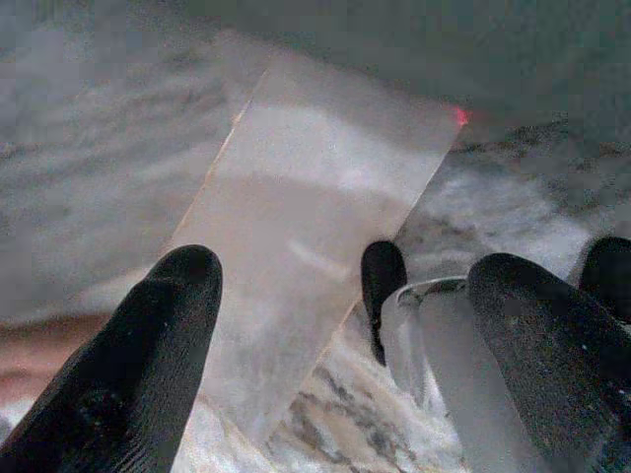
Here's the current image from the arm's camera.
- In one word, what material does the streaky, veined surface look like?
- Marble
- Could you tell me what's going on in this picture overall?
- Dark gripper fingers reach in from the bottom of the view, with a grey, rimmed object near the ones on the right. Beyond them, a pale, slightly see-through strip lies at an angle over a streaky, marble-like surface. A small red glow shows near the strip's upper right corner, and the top of the view is dark grey-green.
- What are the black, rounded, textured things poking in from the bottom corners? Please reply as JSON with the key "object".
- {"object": "gripper fingers"}
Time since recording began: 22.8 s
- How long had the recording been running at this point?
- 22.8 seconds
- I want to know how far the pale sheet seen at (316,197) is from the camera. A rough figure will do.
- 63cm
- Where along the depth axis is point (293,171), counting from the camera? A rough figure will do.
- 63cm
